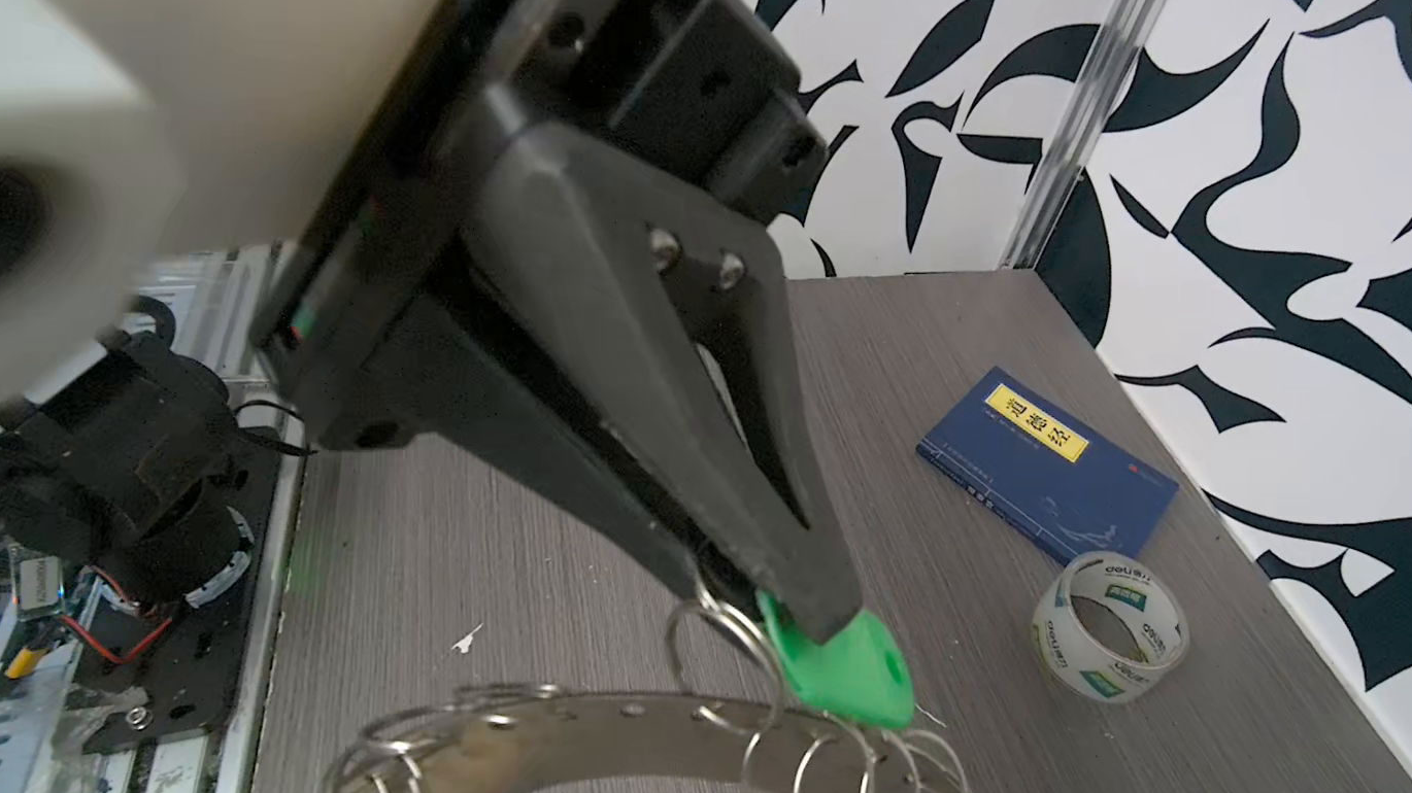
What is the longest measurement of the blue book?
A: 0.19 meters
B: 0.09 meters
A: 0.19 meters
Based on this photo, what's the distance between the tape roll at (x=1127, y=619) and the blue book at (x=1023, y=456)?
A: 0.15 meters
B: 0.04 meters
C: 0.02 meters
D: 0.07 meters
A: 0.15 meters
